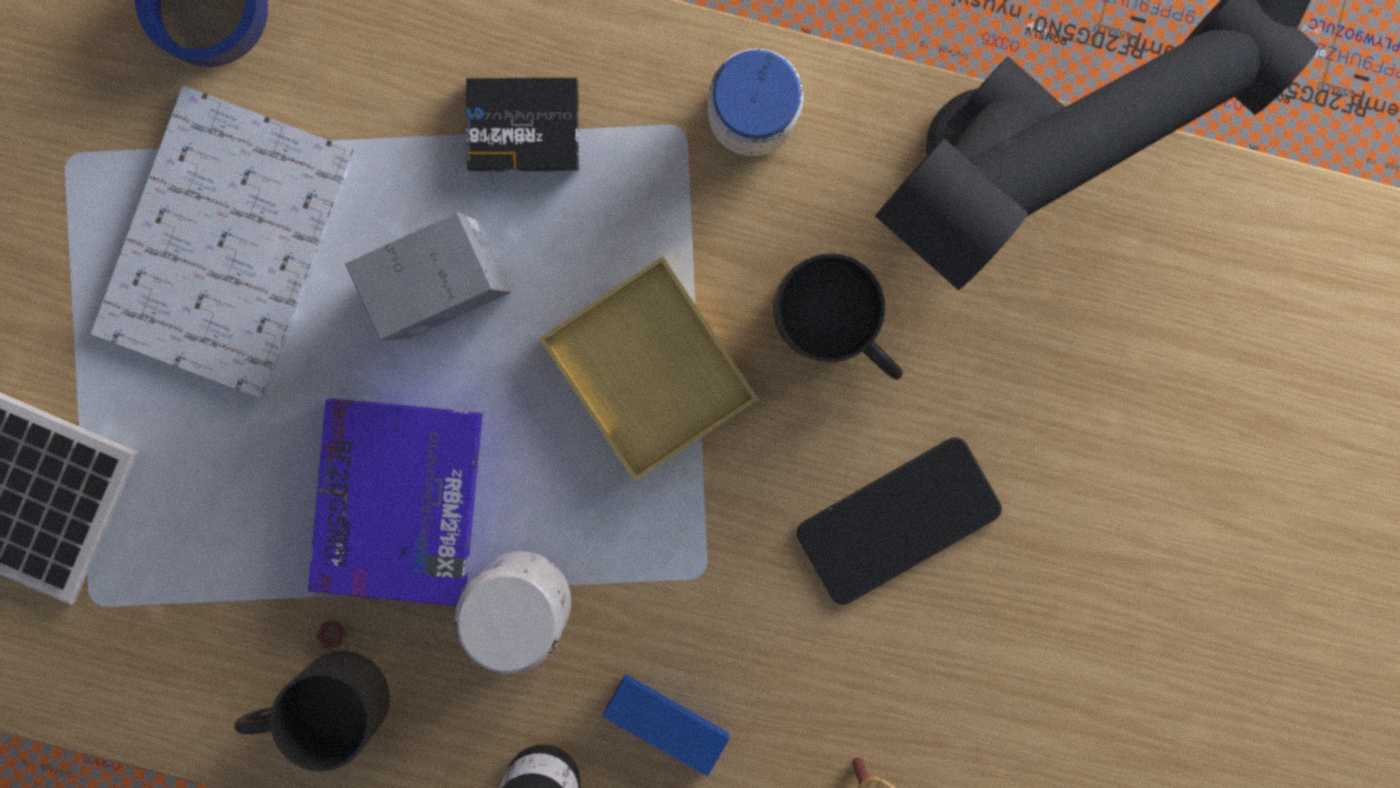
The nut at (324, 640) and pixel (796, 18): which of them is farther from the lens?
pixel (796, 18)
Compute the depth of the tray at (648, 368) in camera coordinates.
1.79 meters
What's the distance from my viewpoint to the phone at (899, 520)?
1.79 meters
